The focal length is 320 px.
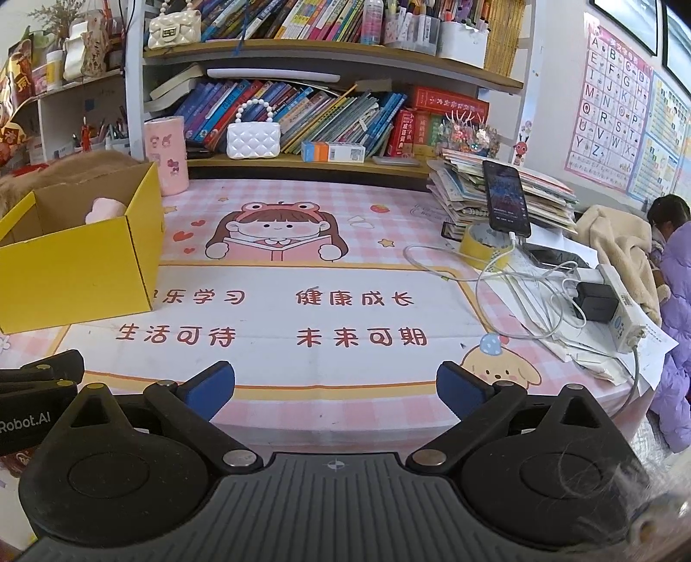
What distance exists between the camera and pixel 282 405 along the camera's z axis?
0.835 ft

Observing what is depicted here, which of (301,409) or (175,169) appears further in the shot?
(175,169)

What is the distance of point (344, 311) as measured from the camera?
360 mm

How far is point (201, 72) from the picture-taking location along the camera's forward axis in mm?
612

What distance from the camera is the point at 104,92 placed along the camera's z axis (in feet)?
2.451

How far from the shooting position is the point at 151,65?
21.92 inches

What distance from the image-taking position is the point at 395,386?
11.06 inches

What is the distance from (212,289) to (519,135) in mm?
764

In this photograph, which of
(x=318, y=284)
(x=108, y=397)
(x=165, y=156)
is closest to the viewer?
(x=108, y=397)

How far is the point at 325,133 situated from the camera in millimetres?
729

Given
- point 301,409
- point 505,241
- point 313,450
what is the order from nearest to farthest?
point 313,450
point 301,409
point 505,241

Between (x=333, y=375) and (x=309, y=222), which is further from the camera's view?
(x=309, y=222)

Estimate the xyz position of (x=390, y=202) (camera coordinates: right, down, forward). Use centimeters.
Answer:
(11.9, -17.5, 64.8)

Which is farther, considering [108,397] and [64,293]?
[64,293]

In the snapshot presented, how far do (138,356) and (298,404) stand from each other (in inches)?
6.56

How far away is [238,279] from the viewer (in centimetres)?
38.8

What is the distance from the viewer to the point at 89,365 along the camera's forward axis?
0.822 feet

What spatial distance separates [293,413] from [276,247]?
0.268 meters

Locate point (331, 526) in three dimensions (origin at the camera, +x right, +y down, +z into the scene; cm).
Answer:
(0.0, 3.7, 4.0)

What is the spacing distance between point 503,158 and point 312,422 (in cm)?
80.8

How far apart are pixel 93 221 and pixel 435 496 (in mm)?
501

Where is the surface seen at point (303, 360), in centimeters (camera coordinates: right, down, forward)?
(-2.8, 6.9, 29.7)

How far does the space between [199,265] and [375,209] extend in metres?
0.350
